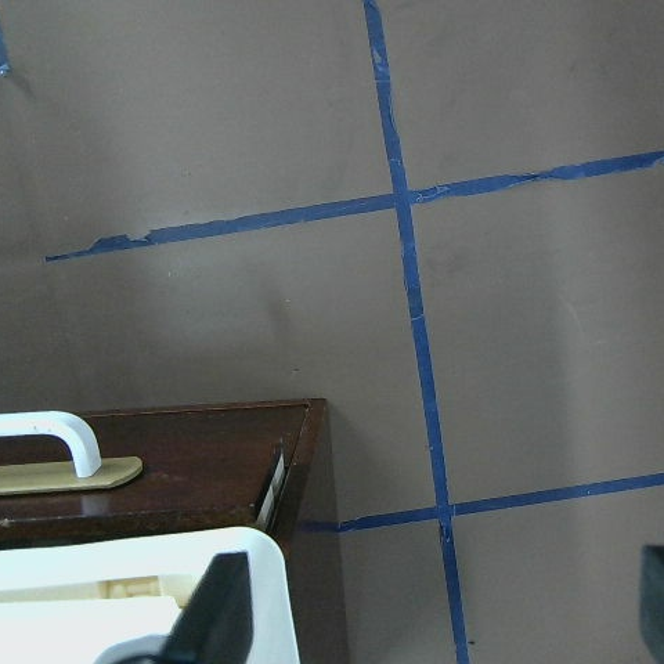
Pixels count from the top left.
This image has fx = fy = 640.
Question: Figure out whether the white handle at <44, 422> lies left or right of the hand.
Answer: left

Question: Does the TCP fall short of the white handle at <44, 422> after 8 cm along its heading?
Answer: yes

